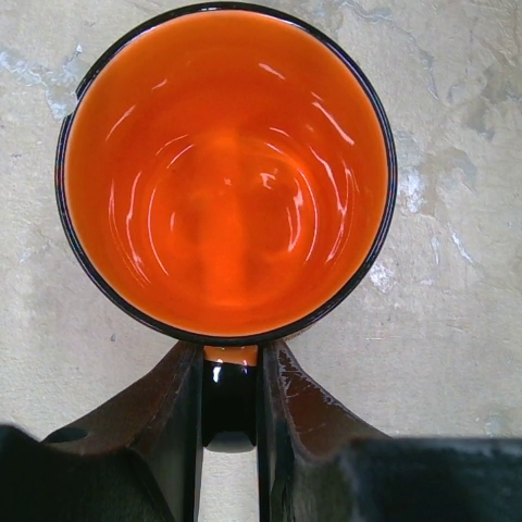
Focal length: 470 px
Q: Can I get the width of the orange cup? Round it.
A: Approx. 9cm.
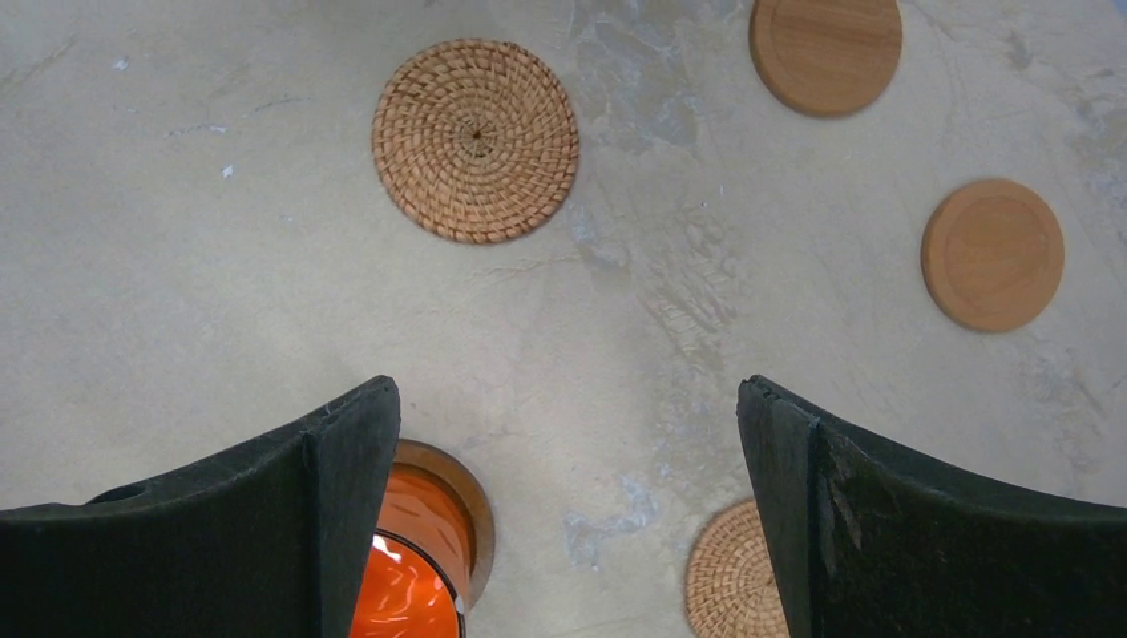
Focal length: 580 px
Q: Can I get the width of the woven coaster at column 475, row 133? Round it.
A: Approx. 11cm.
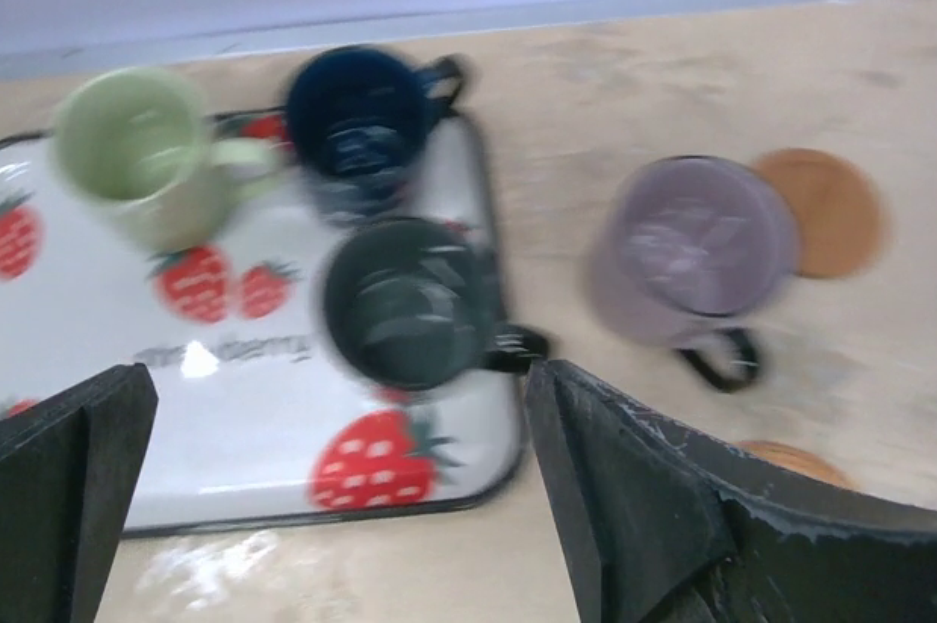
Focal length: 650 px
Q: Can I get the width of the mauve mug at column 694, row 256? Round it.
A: Approx. 9cm.
